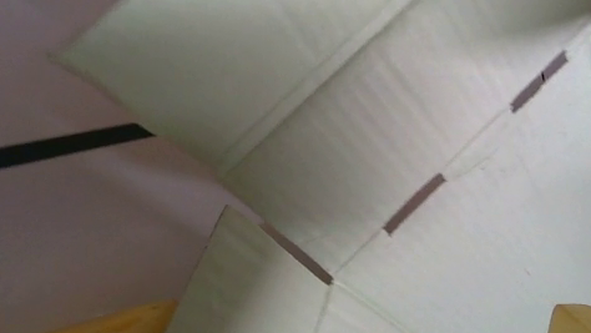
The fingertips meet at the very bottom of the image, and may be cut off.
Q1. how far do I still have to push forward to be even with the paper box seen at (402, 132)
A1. 3.2 cm

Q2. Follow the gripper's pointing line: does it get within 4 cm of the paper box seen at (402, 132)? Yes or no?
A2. Yes

